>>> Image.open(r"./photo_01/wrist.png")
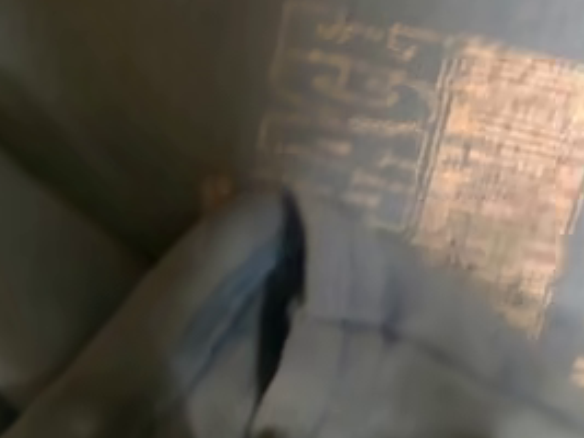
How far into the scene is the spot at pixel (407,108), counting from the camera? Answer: 10.1 centimeters
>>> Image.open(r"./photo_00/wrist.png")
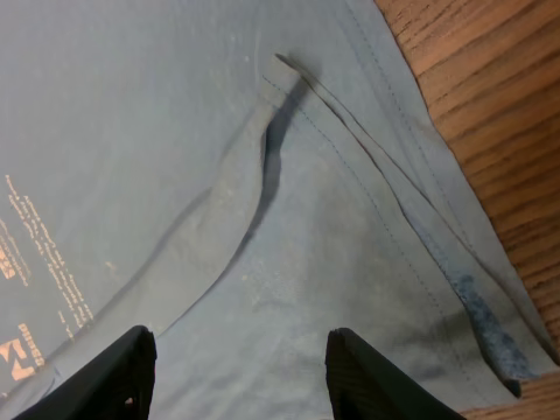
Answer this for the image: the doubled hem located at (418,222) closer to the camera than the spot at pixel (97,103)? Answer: yes
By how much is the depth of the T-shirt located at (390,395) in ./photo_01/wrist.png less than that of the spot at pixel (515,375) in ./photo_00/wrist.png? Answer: 5.7 centimeters
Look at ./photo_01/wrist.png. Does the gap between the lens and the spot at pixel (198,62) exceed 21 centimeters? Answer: no
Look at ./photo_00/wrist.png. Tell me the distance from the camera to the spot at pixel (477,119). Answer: 14.3 centimeters
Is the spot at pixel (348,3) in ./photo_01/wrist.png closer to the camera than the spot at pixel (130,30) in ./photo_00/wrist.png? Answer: yes
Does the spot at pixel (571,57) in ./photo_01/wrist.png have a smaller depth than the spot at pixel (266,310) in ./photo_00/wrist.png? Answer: yes
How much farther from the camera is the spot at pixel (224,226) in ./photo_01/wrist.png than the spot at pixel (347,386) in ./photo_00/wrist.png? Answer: 2.0 centimeters
